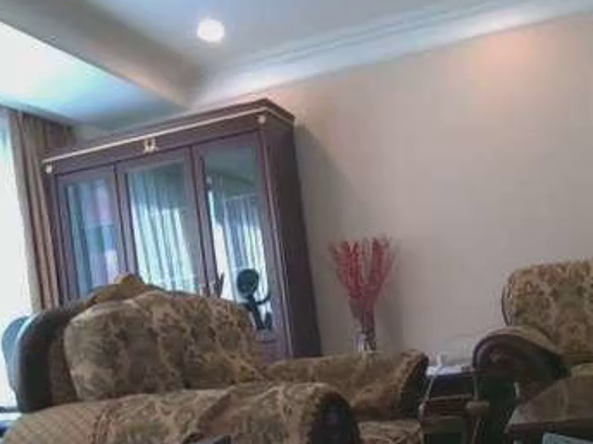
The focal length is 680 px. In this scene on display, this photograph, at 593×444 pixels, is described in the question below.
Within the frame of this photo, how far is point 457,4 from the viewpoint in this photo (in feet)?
12.692

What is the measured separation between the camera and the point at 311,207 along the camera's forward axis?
13.526 feet

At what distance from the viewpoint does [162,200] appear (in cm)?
406.7

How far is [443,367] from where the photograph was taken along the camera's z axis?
9.718ft

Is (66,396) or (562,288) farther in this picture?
(562,288)

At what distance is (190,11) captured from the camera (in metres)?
3.702

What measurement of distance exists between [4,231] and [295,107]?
6.173ft

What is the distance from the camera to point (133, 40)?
12.951 ft

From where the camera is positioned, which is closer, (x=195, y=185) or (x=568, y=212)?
(x=568, y=212)

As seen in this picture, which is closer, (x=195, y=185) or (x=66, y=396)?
(x=66, y=396)

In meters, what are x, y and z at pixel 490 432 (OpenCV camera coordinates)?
(0.863, 0.942, 2.898)

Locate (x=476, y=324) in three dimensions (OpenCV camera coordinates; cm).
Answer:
(99.4, 56.8, 366.1)

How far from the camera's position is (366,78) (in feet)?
13.380

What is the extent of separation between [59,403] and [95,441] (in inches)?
10.75

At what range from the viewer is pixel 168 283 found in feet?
12.960

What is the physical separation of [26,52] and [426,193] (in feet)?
7.148

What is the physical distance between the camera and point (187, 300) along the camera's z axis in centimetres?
232.7

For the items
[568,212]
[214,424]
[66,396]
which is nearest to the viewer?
[214,424]

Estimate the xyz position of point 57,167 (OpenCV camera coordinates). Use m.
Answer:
(-1.453, -0.319, 4.330)

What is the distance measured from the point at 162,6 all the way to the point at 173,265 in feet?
4.617

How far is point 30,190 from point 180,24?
1.424 meters

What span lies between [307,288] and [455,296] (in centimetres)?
86.1

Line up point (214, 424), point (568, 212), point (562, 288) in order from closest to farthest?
1. point (214, 424)
2. point (562, 288)
3. point (568, 212)
